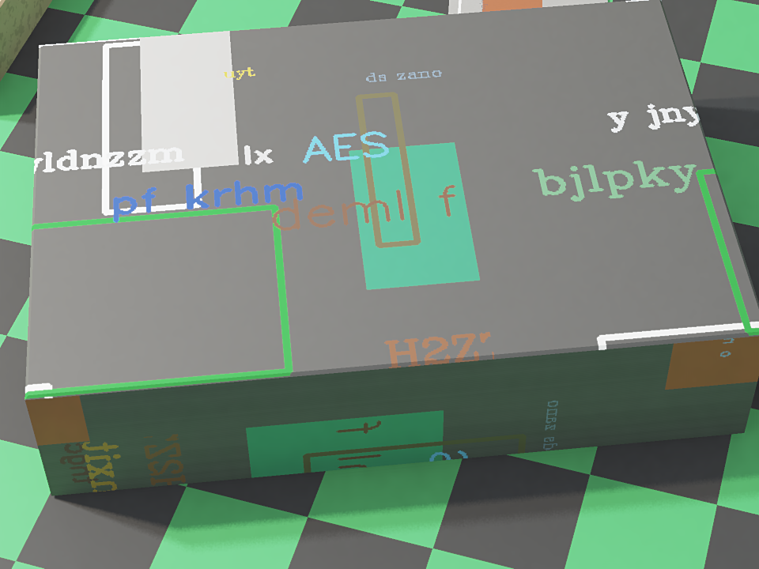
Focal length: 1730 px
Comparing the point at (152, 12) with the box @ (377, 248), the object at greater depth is the point at (152, 12).
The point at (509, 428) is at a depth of 46 cm.
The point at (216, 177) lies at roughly 48 cm from the camera.
